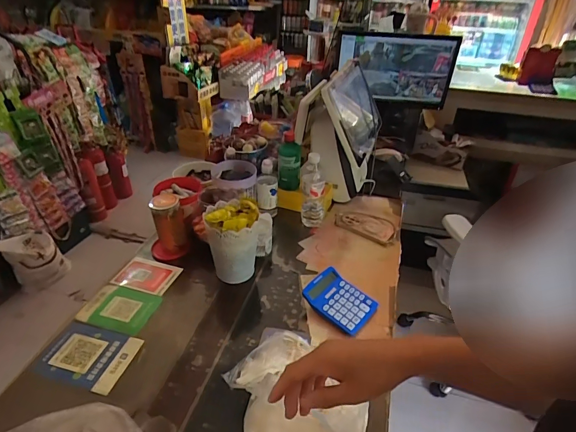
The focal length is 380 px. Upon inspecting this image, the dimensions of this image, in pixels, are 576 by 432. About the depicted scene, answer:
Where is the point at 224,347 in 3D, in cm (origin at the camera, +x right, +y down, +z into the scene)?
(-12.8, 26.7, 77.5)

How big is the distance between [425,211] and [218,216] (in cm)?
119.0

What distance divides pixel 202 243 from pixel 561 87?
1939mm

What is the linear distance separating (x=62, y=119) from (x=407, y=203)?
81.21 inches

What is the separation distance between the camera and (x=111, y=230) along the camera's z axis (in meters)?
2.499

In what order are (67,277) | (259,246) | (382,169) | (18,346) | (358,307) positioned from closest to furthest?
(358,307)
(259,246)
(382,169)
(18,346)
(67,277)

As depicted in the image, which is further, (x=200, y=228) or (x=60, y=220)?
(x=60, y=220)

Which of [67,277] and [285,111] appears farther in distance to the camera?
[67,277]

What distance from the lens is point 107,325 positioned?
82.7 cm

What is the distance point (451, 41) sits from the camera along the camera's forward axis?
62.84 inches

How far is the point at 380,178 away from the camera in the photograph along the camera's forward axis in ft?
4.716

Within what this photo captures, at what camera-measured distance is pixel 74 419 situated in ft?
1.296

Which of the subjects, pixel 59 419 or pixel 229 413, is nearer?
pixel 59 419

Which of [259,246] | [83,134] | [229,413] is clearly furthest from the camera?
[83,134]

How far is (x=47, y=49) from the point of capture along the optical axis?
89.68 inches

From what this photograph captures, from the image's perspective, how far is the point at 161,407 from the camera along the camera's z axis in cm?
68.1

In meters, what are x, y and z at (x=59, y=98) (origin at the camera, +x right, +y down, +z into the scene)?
(-1.360, -0.699, 2.279)

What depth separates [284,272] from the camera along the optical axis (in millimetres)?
984

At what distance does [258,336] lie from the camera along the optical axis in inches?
32.16

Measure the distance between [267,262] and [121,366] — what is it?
43.5cm

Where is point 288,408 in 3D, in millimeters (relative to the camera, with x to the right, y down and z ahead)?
(1, 207, 411)

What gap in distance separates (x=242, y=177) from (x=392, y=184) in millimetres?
623

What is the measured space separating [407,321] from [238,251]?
1144 millimetres
